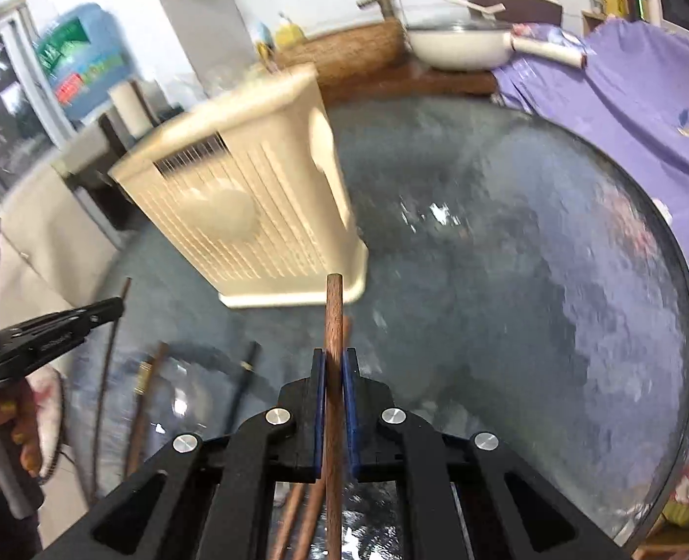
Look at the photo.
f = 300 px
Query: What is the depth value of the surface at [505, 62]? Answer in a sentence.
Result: It's 501 mm away.
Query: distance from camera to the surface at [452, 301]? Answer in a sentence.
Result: I'd say 211 mm.
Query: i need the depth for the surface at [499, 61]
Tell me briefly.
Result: Estimated at 498 mm.
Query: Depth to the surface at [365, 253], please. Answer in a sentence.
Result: It's roughly 258 mm from the lens.
